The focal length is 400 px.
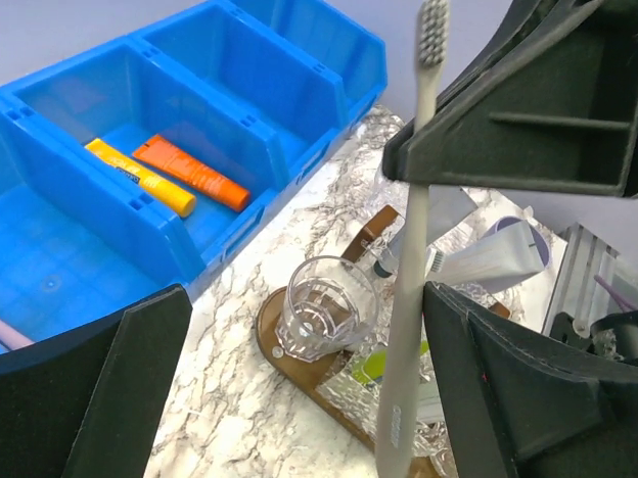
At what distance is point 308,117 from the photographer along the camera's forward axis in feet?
1.87

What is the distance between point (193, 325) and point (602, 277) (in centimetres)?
64.7

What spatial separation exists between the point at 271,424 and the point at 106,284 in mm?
215

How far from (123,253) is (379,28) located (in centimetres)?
55.5

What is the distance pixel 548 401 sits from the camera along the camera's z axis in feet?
0.22

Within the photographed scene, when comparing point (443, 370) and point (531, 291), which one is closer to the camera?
point (443, 370)

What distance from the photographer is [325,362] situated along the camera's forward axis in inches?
15.93

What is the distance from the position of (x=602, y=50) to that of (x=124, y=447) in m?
0.19

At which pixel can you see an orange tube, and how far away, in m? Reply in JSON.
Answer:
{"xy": [192, 174], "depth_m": 0.481}

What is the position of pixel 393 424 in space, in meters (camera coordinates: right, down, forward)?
(0.029, 0.072, 0.155)

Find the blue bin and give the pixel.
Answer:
(248,104)

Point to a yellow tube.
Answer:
(141, 176)

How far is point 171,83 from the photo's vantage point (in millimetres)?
442

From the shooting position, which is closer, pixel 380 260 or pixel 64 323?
pixel 64 323

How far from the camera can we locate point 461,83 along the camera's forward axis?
0.14 metres

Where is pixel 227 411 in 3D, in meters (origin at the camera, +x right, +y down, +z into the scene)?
(-0.087, 0.165, 0.381)

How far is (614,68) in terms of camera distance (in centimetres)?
13.5

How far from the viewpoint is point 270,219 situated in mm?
509

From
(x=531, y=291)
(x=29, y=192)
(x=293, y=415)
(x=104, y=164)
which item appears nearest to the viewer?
(x=104, y=164)

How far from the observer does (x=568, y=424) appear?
62 mm
